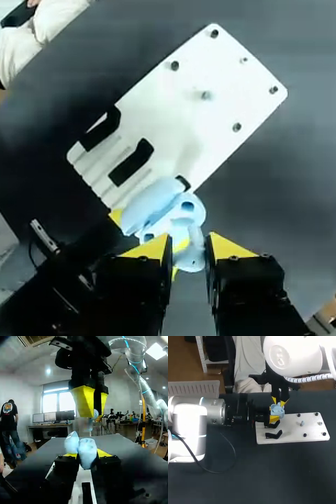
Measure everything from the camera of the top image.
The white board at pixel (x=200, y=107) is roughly 15.9 cm across.
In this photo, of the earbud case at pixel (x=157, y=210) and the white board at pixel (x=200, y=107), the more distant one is the white board.
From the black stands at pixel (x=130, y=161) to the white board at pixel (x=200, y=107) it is 11.8 cm.
